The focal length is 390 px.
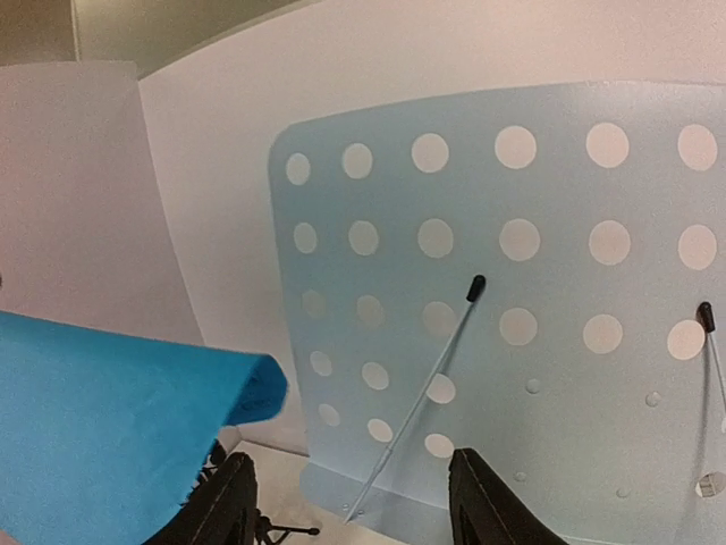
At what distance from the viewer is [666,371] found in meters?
0.138

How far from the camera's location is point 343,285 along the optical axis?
0.757 feet

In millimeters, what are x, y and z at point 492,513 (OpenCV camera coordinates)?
(27, 47, 63)

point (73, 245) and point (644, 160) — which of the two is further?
point (73, 245)

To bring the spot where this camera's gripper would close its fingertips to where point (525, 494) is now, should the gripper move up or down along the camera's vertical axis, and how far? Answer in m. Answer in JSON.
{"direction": "down", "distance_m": 0.082}

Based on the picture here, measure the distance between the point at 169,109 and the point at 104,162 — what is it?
0.165m

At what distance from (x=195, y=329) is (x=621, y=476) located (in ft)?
2.816

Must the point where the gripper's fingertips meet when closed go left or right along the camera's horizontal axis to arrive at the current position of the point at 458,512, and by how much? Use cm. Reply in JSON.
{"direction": "right", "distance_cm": 2.7}

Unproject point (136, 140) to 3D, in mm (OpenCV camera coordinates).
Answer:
(-449, -274, 686)

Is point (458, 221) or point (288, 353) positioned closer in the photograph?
point (458, 221)

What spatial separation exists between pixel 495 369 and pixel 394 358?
0.197 feet

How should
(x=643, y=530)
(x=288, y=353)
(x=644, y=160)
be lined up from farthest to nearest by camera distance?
(x=288, y=353)
(x=643, y=530)
(x=644, y=160)

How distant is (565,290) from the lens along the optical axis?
0.161 metres

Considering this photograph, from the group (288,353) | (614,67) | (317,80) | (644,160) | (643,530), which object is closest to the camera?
(644,160)

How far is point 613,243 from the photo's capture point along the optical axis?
0.471 ft

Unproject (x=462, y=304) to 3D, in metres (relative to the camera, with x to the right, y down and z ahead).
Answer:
(0.054, 0.016, 0.192)

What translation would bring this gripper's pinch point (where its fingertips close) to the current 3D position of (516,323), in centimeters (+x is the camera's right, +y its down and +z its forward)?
(7.9, -2.8, 8.4)

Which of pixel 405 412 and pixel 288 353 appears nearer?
pixel 405 412

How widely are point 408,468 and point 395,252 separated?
0.484 ft

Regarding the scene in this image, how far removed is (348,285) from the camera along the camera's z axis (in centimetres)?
22.8

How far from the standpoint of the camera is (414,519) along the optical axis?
229mm

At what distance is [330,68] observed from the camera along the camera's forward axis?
54.3 centimetres

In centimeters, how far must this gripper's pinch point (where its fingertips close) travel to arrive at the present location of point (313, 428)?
20.3

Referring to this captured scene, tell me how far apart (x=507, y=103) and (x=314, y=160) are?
0.367ft

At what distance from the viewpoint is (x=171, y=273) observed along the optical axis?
0.785m

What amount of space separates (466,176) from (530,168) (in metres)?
0.031

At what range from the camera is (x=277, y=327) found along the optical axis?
766mm
